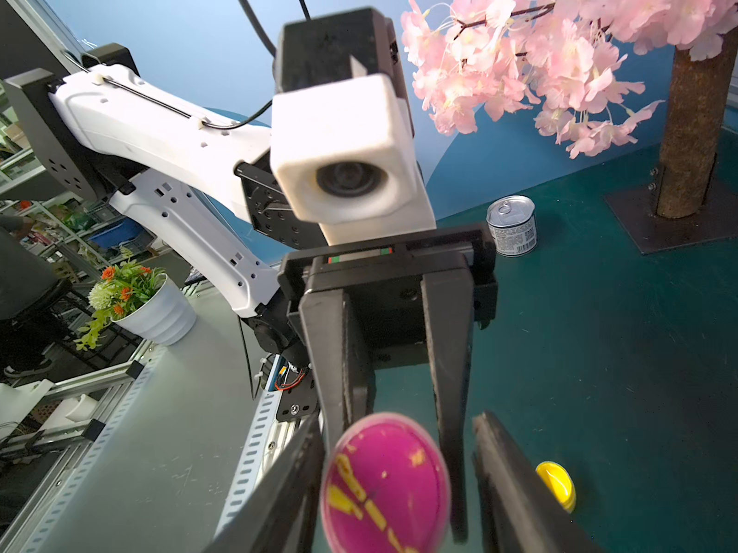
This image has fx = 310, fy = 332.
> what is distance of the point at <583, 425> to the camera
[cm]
31.1 cm
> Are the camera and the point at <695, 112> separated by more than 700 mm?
No
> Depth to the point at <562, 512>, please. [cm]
6.1 cm
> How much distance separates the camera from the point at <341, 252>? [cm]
14.8 cm
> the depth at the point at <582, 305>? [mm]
393 mm
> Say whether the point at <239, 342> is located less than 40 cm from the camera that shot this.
No
